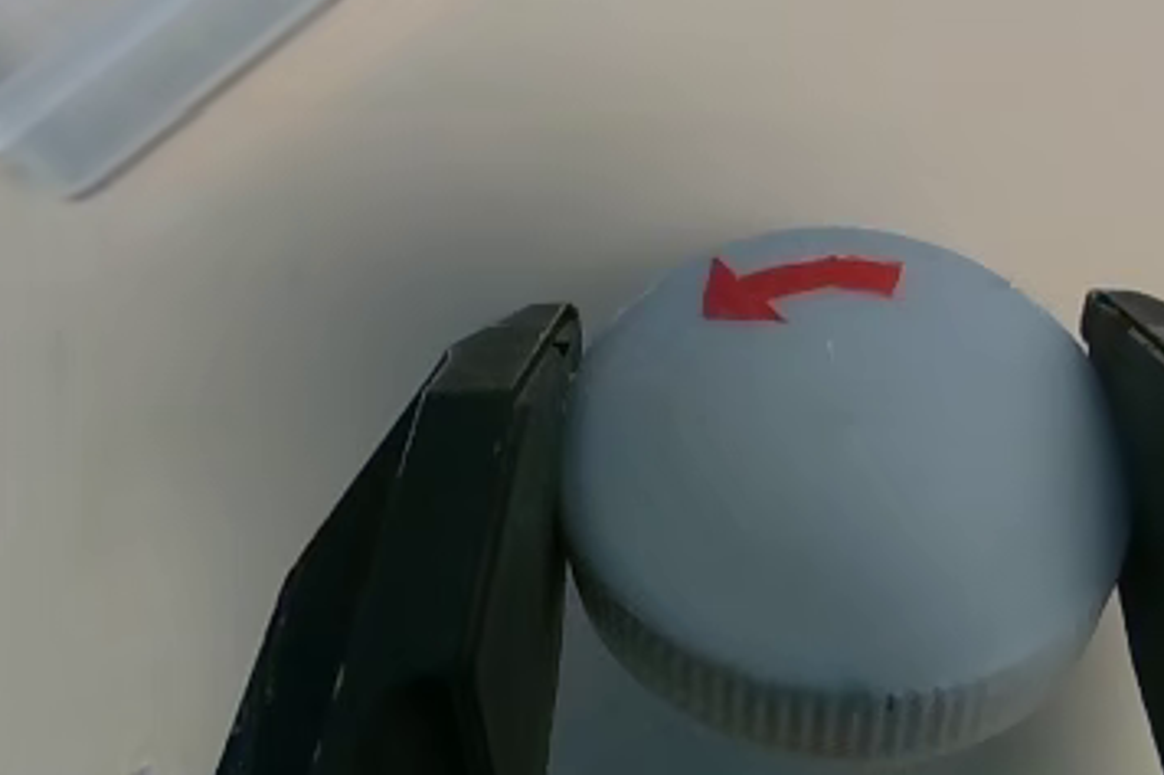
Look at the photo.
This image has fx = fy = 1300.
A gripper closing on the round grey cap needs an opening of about 2 inches.
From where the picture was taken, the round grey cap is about 4 inches away.
